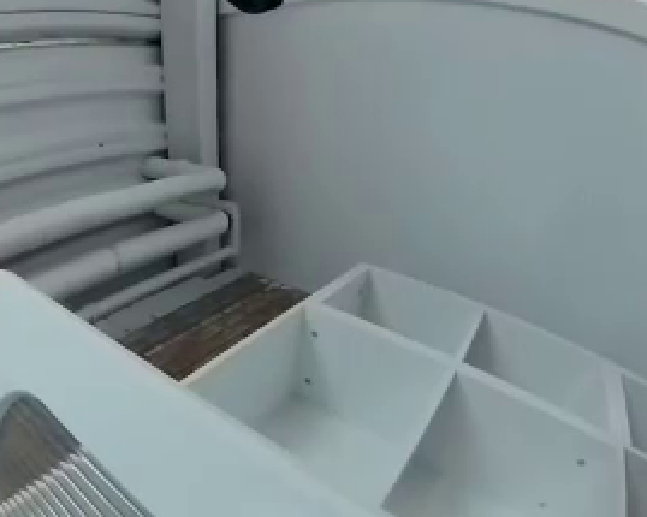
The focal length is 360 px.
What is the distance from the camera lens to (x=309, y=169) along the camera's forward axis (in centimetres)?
139.1

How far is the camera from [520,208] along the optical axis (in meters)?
1.084

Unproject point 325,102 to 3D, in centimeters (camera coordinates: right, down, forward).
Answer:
(2.0, -53.8, 129.0)

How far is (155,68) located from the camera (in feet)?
4.557

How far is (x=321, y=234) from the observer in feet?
4.723

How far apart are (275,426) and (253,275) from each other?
989 millimetres

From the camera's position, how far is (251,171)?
1512 millimetres

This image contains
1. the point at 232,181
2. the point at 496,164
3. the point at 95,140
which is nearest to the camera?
the point at 496,164

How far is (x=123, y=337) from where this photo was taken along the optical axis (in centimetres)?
107.2

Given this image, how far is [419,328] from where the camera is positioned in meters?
0.940

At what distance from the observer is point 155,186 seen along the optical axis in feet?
3.473

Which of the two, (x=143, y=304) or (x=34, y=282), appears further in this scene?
(x=143, y=304)

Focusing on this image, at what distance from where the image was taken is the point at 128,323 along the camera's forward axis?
1.149 m

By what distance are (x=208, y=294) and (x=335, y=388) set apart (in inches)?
32.70

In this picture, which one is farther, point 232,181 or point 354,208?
point 232,181

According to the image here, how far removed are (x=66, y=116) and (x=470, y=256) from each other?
1434mm

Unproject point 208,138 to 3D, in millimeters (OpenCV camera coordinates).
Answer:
(-441, -499, 1447)

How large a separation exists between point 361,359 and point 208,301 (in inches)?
32.84

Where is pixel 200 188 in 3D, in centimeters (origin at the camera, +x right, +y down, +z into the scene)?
(-40.1, -24.9, 121.3)

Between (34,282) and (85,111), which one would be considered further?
(85,111)

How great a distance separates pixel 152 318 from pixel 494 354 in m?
1.084

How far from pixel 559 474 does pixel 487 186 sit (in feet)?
2.667

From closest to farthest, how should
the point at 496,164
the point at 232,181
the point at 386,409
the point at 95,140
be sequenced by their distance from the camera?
1. the point at 386,409
2. the point at 496,164
3. the point at 95,140
4. the point at 232,181
